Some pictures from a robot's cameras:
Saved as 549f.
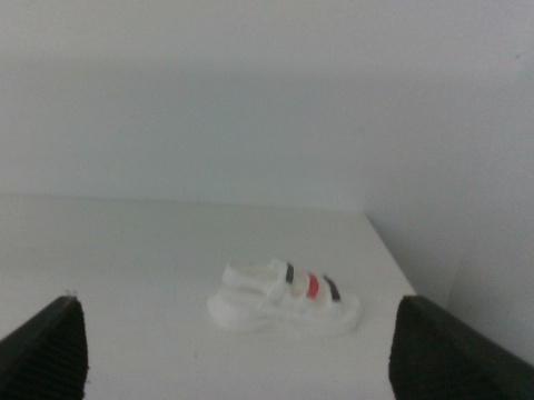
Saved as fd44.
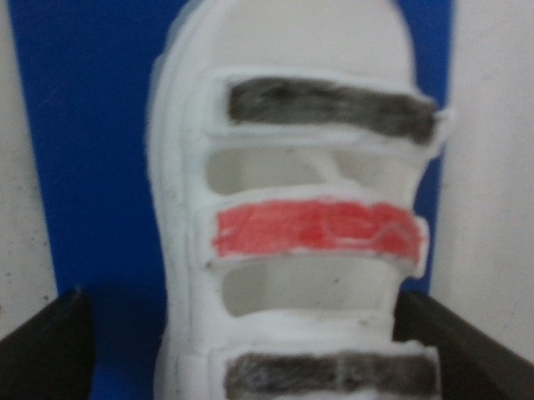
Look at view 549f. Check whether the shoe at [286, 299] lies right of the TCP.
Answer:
yes
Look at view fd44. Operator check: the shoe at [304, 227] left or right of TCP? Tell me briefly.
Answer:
Right, I think.
